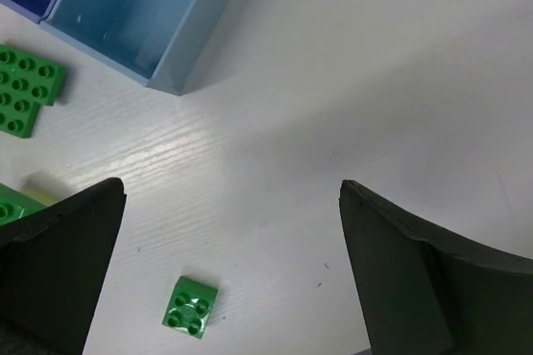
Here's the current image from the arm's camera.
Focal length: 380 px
If the box drawn around the L-shaped green brick located at (16, 85) is expanded until it covers the small green brick located at (190, 306) too, which vertical edge of the box stays where it was, the left or right one?
left

To correct an aim that landed on the small green brick located at (190, 306) when the L-shaped green brick located at (16, 85) was the target, which way in the image should it move, right or left?
left

